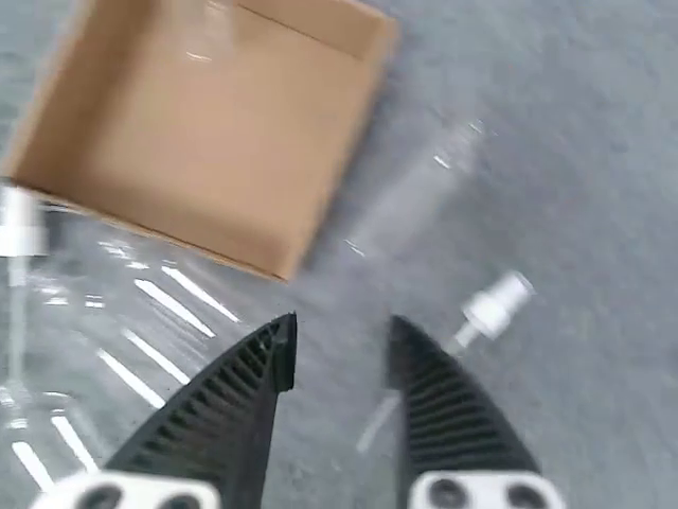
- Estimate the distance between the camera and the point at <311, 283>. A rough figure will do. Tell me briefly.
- 31cm, roughly.
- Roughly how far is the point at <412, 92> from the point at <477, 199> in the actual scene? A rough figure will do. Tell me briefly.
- roughly 9cm
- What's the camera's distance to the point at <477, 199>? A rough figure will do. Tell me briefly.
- 32cm, roughly.
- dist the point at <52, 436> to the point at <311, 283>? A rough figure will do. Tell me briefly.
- I'd say 18cm.
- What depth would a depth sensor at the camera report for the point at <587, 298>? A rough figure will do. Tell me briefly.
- The camera is 33cm from the point at <587, 298>.
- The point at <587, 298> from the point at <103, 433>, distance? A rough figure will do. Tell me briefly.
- roughly 32cm
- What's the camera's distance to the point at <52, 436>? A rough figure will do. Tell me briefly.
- 29cm or so.
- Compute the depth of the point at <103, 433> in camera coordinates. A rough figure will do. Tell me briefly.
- Somewhere near 29cm.
